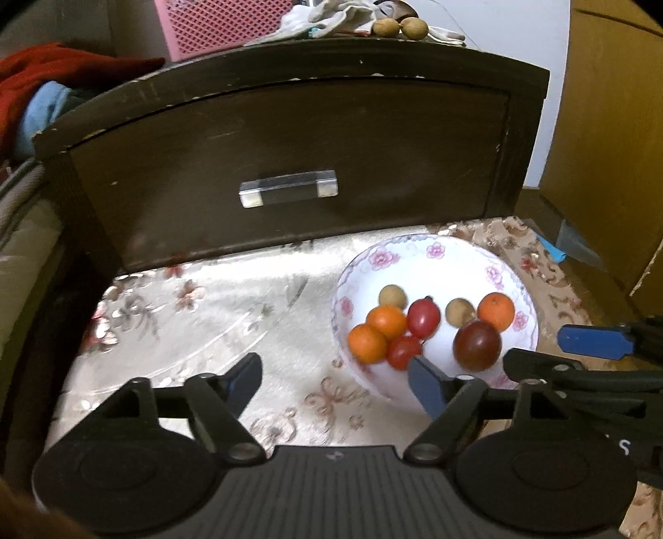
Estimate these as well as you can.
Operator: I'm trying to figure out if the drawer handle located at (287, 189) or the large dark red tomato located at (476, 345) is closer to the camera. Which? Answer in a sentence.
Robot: Looking at the drawer handle located at (287, 189) and the large dark red tomato located at (476, 345), the camera sits closer to the large dark red tomato.
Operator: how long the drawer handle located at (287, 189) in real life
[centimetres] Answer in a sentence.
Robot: In real life, the drawer handle located at (287, 189) is about 9cm long.
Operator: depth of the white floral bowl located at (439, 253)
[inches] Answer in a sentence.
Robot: Looking through the camera, the white floral bowl located at (439, 253) is about 11in away.
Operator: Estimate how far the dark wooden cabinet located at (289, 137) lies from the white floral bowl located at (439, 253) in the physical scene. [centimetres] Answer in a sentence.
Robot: In the real scene, the white floral bowl located at (439, 253) and the dark wooden cabinet located at (289, 137) are separated by 18cm, point to point.
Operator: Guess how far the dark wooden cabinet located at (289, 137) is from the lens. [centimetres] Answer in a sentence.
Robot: The z-distance from the camera to the dark wooden cabinet located at (289, 137) is 24cm.
